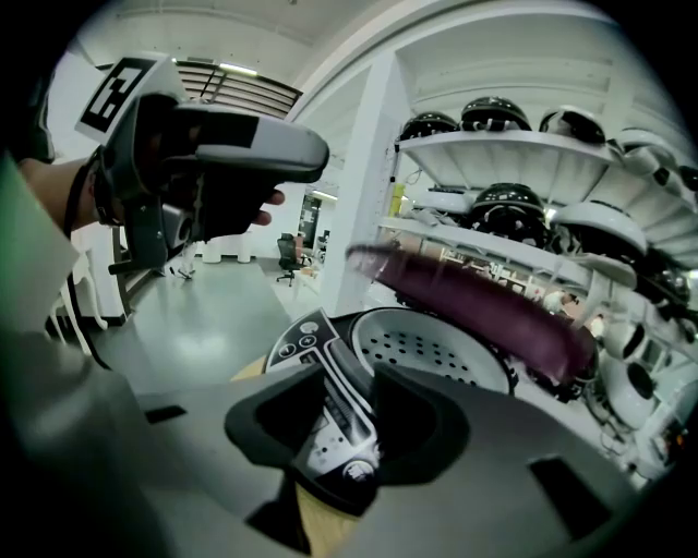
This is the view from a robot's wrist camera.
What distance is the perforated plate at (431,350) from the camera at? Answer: 21.8 cm
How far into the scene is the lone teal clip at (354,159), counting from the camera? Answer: can't see any lone teal clip
